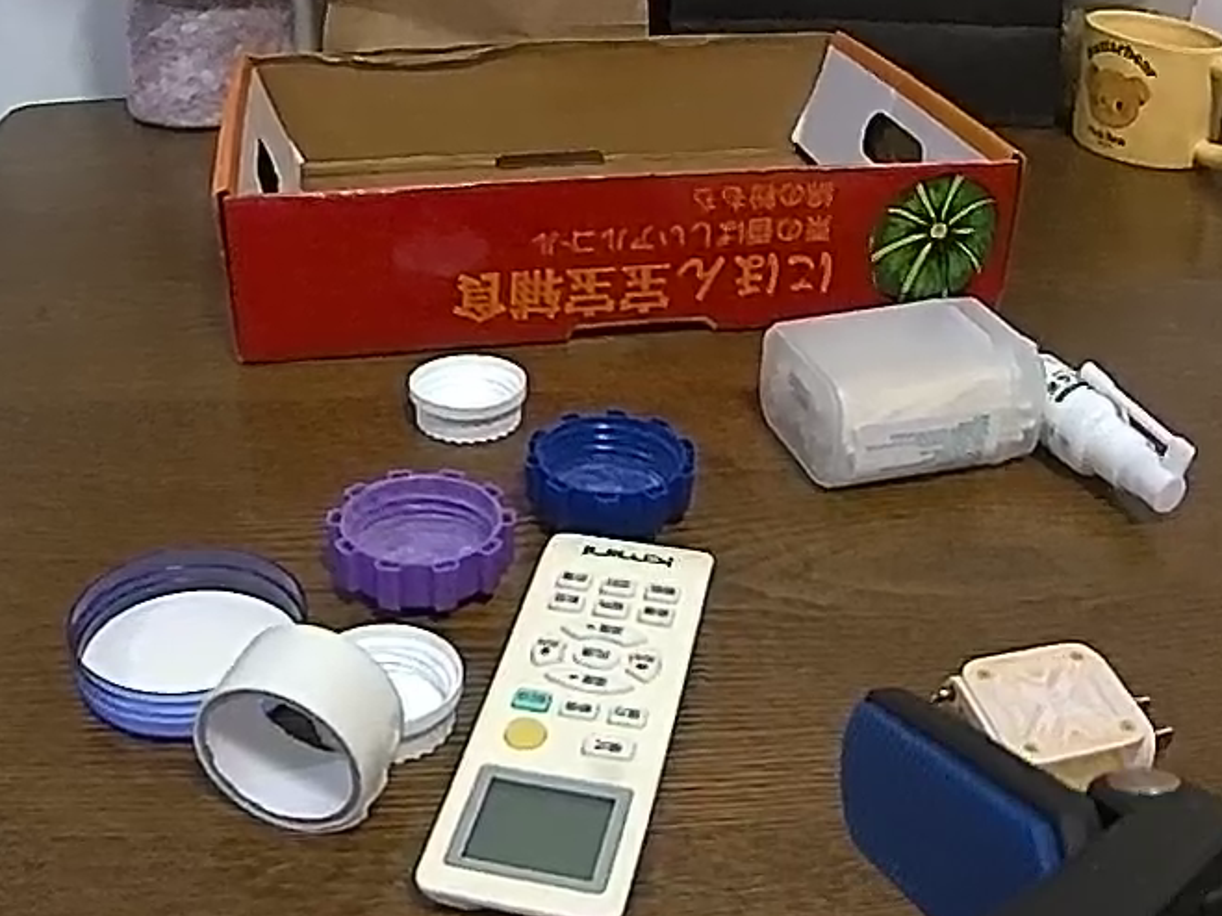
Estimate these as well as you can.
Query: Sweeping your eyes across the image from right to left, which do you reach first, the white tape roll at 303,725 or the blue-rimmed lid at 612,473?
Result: the blue-rimmed lid
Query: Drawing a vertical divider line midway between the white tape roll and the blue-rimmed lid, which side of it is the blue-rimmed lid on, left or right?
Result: right
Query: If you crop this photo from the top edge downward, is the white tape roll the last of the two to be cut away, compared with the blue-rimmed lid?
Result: yes
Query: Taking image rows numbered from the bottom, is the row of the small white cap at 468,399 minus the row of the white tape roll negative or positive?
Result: positive
